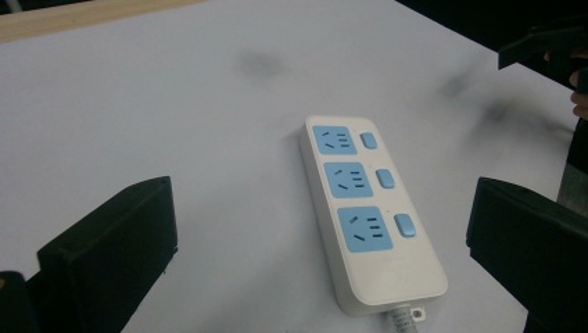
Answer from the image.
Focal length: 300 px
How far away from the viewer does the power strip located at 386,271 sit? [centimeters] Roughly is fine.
About 19 centimetres.
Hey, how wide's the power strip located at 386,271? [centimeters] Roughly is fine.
About 7 centimetres.
